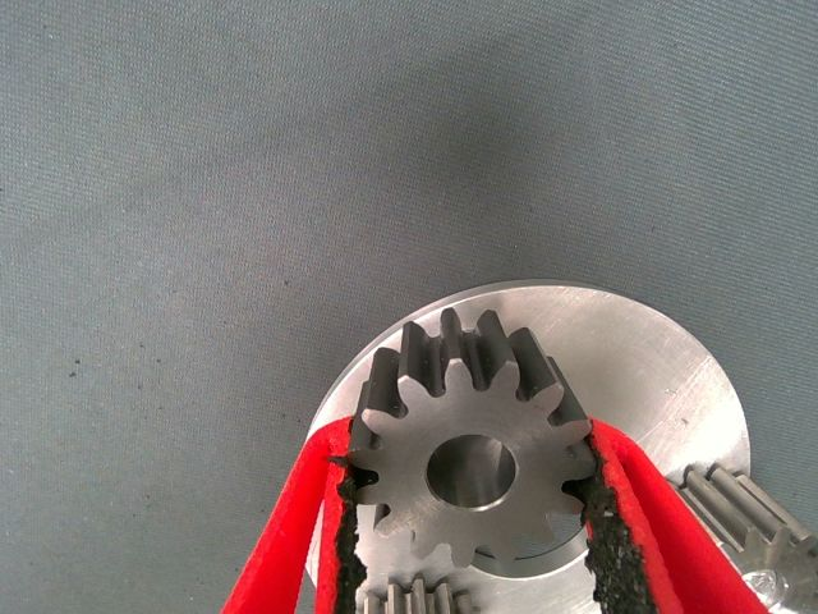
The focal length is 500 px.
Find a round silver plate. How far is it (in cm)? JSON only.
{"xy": [640, 374], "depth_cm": 14.1}
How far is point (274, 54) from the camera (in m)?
0.118
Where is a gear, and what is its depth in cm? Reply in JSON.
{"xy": [469, 429], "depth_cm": 8.2}
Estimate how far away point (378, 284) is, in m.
0.136
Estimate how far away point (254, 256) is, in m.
0.132
